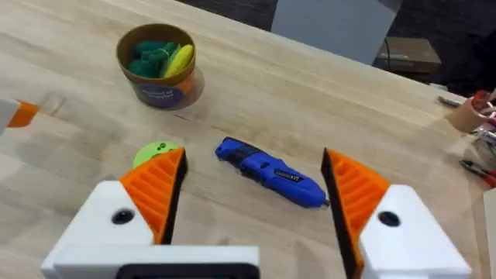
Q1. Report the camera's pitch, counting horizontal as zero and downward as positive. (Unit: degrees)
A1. 61

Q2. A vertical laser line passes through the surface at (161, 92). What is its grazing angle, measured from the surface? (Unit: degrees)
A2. 4

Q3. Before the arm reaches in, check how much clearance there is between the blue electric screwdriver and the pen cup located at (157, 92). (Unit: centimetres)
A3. 11.8

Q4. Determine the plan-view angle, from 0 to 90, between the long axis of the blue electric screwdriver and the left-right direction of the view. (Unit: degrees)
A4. 32

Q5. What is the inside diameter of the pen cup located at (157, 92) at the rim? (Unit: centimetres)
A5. 13.3

